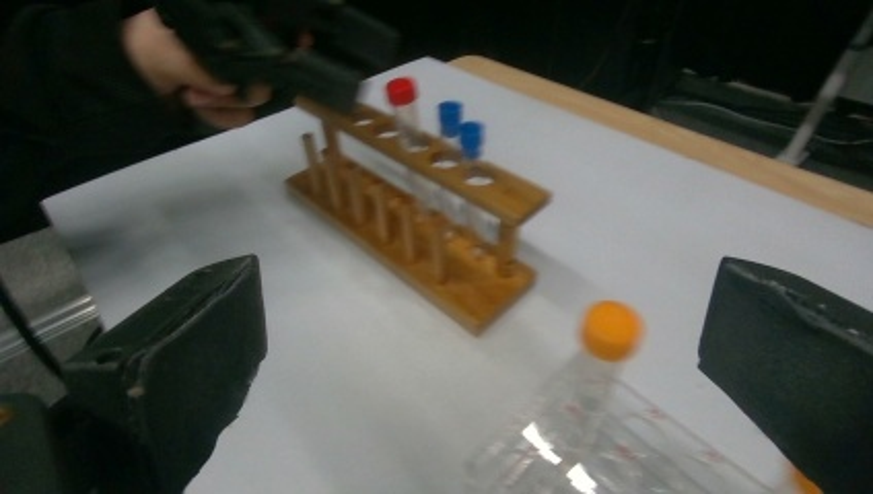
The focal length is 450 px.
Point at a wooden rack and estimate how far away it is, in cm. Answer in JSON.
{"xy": [464, 272], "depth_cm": 32.8}
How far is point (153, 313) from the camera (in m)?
0.064
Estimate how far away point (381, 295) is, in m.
0.332
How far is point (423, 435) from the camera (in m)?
0.254
